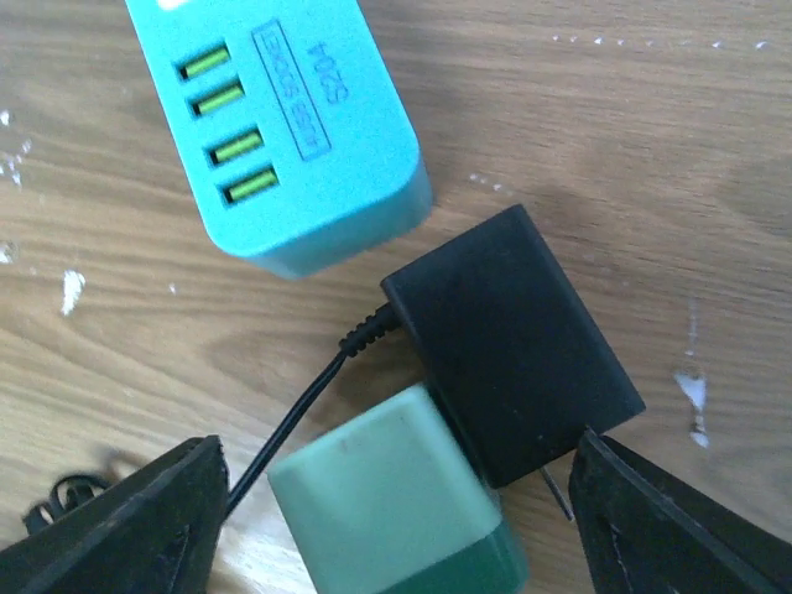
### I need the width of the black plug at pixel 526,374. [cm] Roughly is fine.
3 centimetres.

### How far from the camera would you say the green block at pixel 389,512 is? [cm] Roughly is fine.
10 centimetres.

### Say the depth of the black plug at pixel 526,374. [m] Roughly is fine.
0.09 metres.

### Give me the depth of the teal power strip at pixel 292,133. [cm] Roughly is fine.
10 centimetres.

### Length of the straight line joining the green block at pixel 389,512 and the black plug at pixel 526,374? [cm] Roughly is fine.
4 centimetres.

